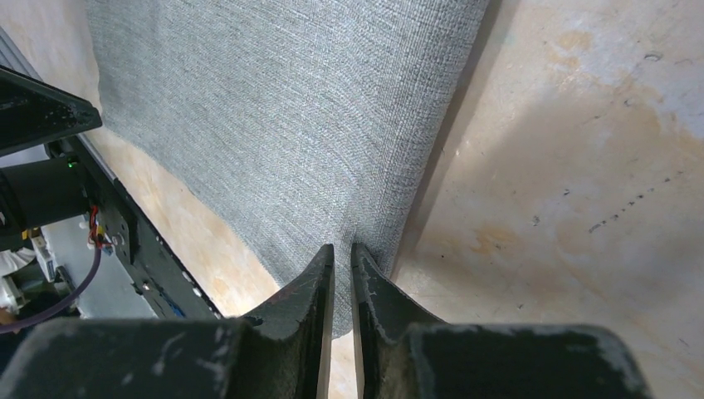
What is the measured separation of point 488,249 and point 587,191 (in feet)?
0.113

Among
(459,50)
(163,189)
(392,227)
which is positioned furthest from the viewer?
(163,189)

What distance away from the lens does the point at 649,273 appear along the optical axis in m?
0.090

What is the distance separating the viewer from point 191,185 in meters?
0.229

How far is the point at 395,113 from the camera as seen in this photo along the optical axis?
0.384ft

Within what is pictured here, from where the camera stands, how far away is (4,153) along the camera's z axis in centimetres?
20.2

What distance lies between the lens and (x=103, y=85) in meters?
0.256

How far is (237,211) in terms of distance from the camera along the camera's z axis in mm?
201

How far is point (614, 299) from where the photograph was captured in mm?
97

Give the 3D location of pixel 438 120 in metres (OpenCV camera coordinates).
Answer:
(0.027, -0.025, 0.111)

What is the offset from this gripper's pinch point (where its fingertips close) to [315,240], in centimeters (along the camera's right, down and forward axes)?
(-1.3, -0.3, 1.7)

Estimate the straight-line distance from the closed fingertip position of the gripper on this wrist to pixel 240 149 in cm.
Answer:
7.8

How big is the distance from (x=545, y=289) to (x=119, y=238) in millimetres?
381

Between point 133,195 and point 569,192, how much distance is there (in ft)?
1.133

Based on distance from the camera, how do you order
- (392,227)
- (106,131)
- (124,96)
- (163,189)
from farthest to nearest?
(106,131)
(163,189)
(124,96)
(392,227)

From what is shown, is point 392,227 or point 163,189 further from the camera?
point 163,189

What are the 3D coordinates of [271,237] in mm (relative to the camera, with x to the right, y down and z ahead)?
(-42, 18, 187)

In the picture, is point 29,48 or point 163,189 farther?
point 29,48

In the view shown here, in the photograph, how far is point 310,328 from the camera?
0.080 meters

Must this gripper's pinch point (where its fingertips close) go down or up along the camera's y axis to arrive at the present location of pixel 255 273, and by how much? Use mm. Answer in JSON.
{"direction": "down", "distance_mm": 24}

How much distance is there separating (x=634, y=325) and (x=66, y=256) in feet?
2.656

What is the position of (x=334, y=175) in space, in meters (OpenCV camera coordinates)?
(-0.007, -0.011, 0.146)

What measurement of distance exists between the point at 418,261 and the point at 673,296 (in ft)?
0.239

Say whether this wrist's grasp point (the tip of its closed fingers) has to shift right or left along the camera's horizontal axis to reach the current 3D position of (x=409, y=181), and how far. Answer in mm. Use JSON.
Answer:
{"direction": "right", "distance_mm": 24}

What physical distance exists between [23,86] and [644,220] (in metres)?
0.286

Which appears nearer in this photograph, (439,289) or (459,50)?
(459,50)

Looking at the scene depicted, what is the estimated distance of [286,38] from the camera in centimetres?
14.0
